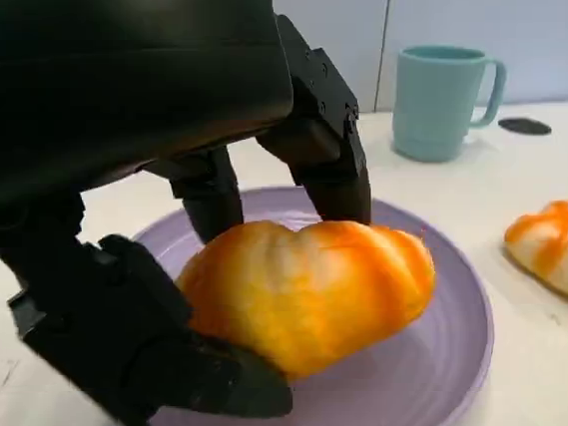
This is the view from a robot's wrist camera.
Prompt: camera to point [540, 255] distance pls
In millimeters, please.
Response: 221 millimeters

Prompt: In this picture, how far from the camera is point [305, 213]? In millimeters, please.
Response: 277 millimeters

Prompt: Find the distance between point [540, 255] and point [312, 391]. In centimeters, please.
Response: 15.5 centimeters

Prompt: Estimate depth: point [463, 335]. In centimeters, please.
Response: 18.1 centimeters

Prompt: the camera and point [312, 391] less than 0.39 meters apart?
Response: yes

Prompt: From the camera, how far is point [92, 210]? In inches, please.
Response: 12.5 inches

